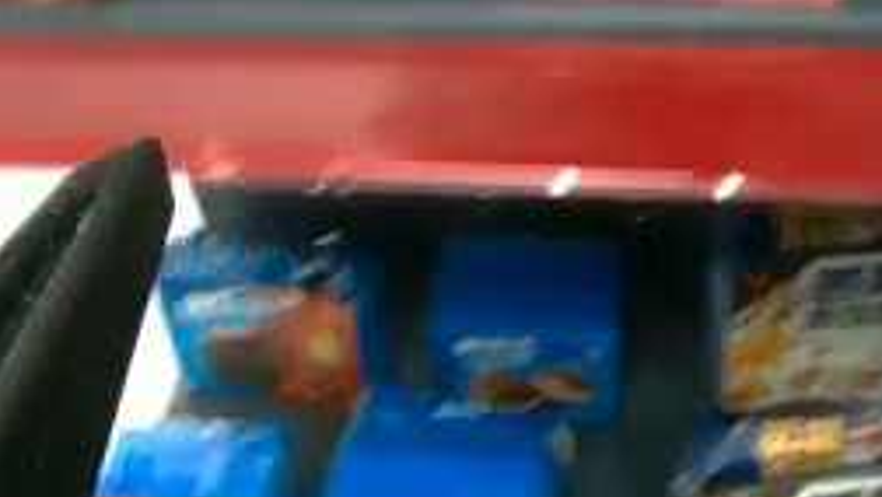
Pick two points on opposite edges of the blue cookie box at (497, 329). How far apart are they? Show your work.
True size: about 10.4 cm
Edge pixels: (432, 329), (617, 329)
Apparent size = 617 - 432 = 185 px
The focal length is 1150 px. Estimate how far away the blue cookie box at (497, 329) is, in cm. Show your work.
Depth = focal length * true size / apparent size = 1150 * 10.4 / 185 = 64.6 cm
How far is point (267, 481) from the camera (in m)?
0.568
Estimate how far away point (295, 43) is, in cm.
30.5
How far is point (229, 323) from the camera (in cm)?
66.9
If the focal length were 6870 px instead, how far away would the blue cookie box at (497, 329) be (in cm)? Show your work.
Depth = focal length * true size / apparent size = 6870 * 10.4 / 185 = 386.2 cm
